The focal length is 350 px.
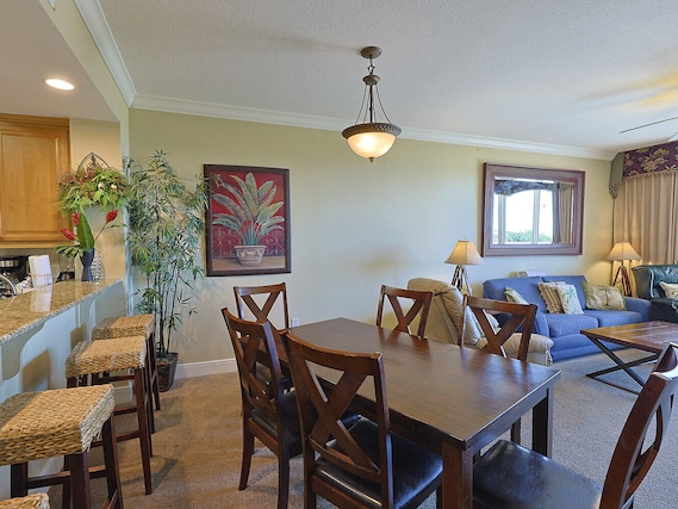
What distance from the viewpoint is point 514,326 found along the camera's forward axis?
197 centimetres

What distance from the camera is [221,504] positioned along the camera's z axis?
5.86 ft

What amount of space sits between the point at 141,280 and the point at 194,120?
1.58m

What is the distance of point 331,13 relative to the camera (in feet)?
6.53

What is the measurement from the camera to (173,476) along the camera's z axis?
1.98 m

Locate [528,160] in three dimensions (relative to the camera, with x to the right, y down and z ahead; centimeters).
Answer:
(261, -130, 500)

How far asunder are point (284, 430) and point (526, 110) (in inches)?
146

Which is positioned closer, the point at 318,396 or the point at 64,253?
the point at 318,396

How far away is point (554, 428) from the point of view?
102 inches

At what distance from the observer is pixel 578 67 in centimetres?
271

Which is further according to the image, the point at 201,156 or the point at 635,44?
the point at 201,156

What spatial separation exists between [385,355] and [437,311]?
1772 mm

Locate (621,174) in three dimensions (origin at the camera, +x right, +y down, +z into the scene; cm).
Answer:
(423, -120, 549)

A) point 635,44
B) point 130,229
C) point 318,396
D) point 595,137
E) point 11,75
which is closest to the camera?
point 318,396

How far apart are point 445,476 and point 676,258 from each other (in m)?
5.74

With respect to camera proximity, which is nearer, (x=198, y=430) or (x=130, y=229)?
(x=198, y=430)

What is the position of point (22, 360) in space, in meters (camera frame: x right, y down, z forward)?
(-1.61, 0.54, 1.74)

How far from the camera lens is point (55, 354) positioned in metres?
2.11

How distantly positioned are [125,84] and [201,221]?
124 centimetres

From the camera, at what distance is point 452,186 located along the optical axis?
4556 mm

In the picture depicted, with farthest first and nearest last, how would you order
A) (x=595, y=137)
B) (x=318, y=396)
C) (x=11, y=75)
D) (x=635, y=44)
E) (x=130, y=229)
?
(x=595, y=137)
(x=130, y=229)
(x=635, y=44)
(x=11, y=75)
(x=318, y=396)

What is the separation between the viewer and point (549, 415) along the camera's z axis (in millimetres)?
1612

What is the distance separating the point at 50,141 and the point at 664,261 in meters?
7.18
